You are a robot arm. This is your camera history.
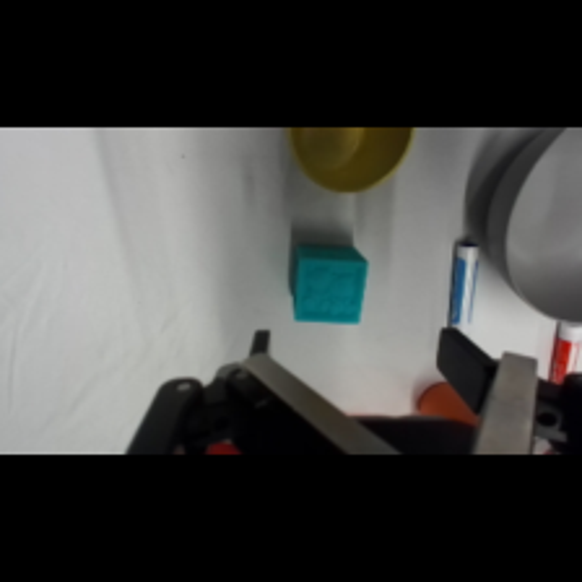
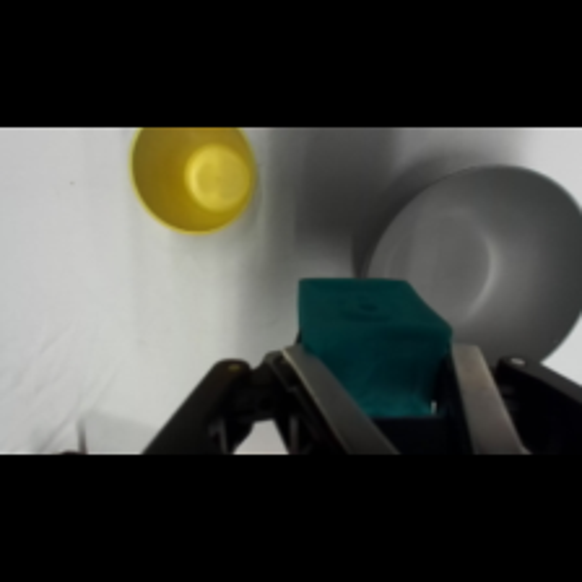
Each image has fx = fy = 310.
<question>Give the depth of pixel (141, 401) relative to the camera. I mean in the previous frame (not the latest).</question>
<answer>34.7 centimetres</answer>
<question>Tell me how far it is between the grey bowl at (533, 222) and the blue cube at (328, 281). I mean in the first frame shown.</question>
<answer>20.5 centimetres</answer>
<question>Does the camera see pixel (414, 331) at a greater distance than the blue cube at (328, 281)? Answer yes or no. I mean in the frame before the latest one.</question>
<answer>Yes</answer>
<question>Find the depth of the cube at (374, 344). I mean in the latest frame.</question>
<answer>10.9 centimetres</answer>
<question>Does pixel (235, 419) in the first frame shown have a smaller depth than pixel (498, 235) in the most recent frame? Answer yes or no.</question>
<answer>Yes</answer>
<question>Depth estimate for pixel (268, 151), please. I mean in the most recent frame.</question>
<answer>26.8 centimetres</answer>
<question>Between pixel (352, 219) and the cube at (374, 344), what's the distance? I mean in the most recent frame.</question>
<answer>19.6 centimetres</answer>
